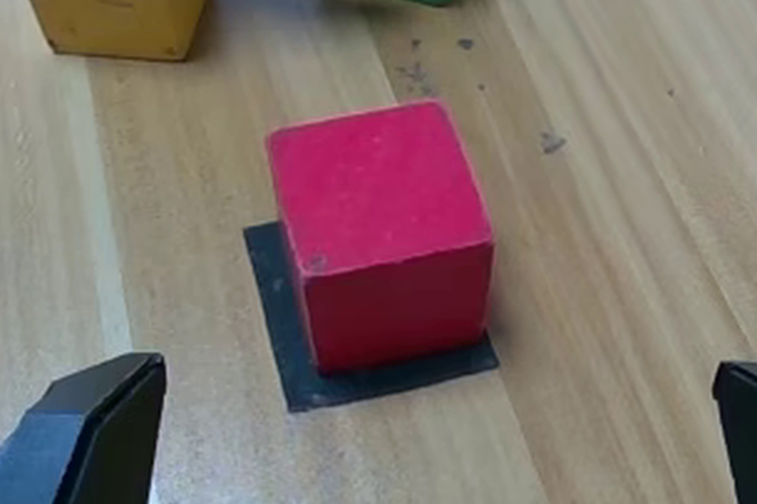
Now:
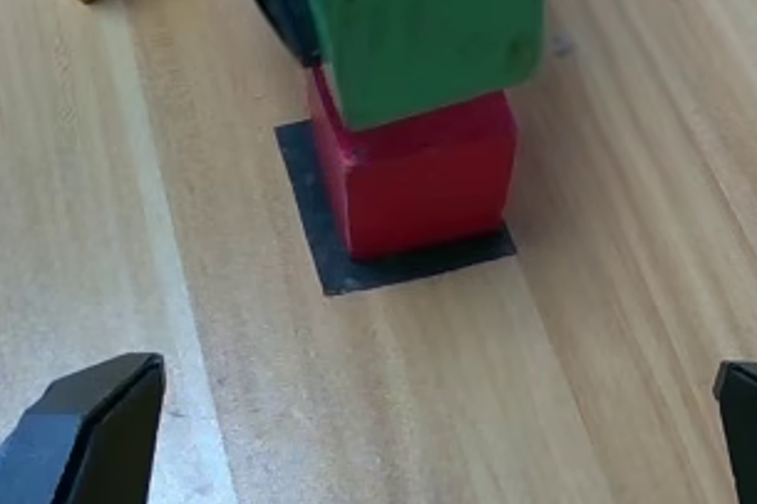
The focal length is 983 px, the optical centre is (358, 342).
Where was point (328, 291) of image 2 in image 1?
[293, 408]
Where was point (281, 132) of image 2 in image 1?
[250, 234]
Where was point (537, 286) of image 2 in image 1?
[521, 405]
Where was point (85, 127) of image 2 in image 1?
[45, 227]
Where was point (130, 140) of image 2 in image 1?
[91, 241]
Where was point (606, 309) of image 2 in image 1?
[597, 429]
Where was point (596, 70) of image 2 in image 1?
[588, 169]
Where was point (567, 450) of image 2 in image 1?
out of view
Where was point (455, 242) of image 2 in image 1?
[433, 354]
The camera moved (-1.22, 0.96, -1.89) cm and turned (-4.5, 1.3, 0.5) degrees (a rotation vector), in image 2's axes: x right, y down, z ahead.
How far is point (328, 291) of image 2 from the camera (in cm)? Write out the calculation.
Match in image 1: (293, 408)
Lens distortion: small
With the camera's turn undone = (293, 408) rotated by (4.5, -1.3, -0.5) degrees = (271, 331)
Shift in x = 271 - 328 = -57 px
Pixels from centre = 271 - 358 = -87 px
Depth = (focal length * move right - pixels from centre * move ahead) / shift = (983 * (-1.22) - (-87) * (-1.89)) / (-57) = (-1199.26 - 164.43) / (-57) = -1363.69 / (-57) = 23.9 cm
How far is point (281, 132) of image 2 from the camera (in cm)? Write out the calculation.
Match in image 1: (250, 234)
Lens distortion: small
With the camera's turn undone = (250, 234) rotated by (4.5, -1.3, -0.5) degrees = (225, 156)
Shift in x = 225 - 281 = -56 px
Pixels from centre = 225 - 358 = -133 px
Depth = (focal length * move right - pixels from centre * move ahead) / shift = (983 * (-1.22) - (-133) * (-1.89)) / (-56) = (-1199.26 - 251.37) / (-56) = -1450.63 / (-56) = 25.9 cm
